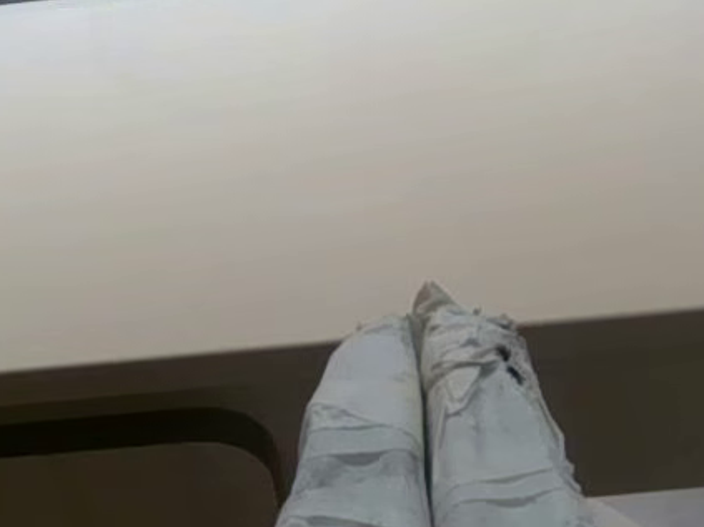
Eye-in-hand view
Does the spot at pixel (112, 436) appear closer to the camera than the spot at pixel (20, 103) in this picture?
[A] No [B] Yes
[B] Yes
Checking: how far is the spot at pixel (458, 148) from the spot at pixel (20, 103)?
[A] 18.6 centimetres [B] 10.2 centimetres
[A] 18.6 centimetres
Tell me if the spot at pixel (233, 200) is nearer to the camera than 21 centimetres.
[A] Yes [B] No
[B] No
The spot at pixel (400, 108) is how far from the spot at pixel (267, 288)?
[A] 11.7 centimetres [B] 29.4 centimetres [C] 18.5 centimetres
[A] 11.7 centimetres
